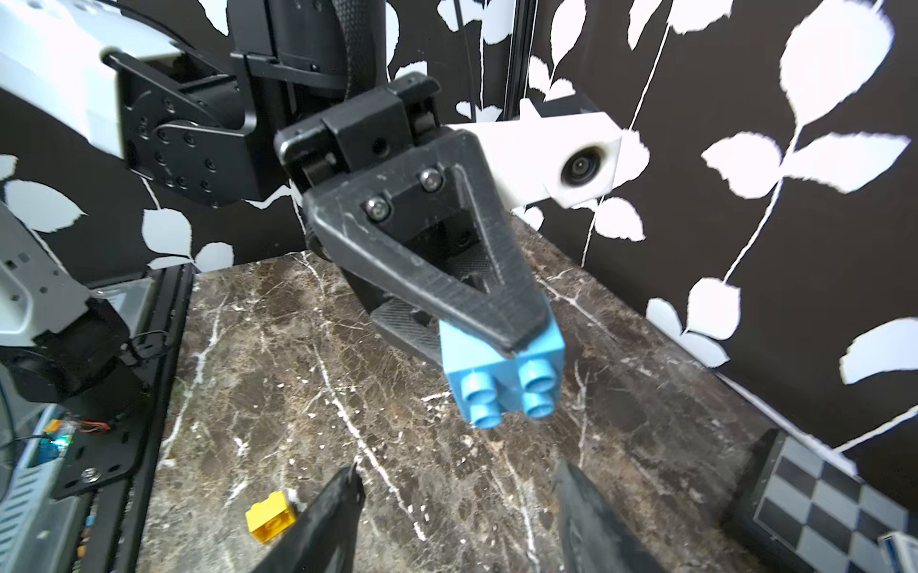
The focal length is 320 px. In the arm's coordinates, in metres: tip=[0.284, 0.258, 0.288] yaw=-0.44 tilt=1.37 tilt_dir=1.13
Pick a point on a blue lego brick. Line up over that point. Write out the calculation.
Blue lego brick: at (495, 385)
Going straight down, the gripper lands: below the picture
Offset right in the picture ≈ 0.009 m
Offset up in the picture ≈ 0.011 m
Picture right, in the arm's axes = (cos(yaw), sin(yaw)) = (cos(-0.44), sin(-0.44)) = (0.905, -0.426)
Picture up, in the arm's axes = (-sin(yaw), cos(yaw)) = (0.426, 0.905)
Move = offset right × picture right + offset up × picture up = 0.009 × (0.905, -0.426) + 0.011 × (0.426, 0.905) = (0.013, 0.006) m
New position = tip + move = (0.284, 0.258) + (0.013, 0.006) = (0.297, 0.264) m
Length of the move = √(0.013² + 0.006²) = 0.014 m
Lined up to begin with (within 0.02 m)? 0.014 < 0.02, so yes
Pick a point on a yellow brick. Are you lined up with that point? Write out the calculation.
Yellow brick: at (269, 518)
Going straight down, the gripper lands: below the picture
Offset right in the picture ≈ -0.164 m
Offset up in the picture ≈ 0.070 m
Picture right, in the arm's axes = (cos(yaw), sin(yaw)) = (cos(-0.44), sin(-0.44)) = (0.905, -0.426)
Picture up, in the arm's axes = (-sin(yaw), cos(yaw)) = (0.426, 0.905)
Move = offset right × picture right + offset up × picture up = -0.164 × (0.905, -0.426) + 0.070 × (0.426, 0.905) = (-0.119, 0.133) m
New position = tip + move = (0.284, 0.258) + (-0.119, 0.133) = (0.165, 0.391) m
Length of the move = √((-0.119)² + 0.133²) = 0.178 m
Lined up (within 0.02 m)? 0.178 ≥ 0.02, so no
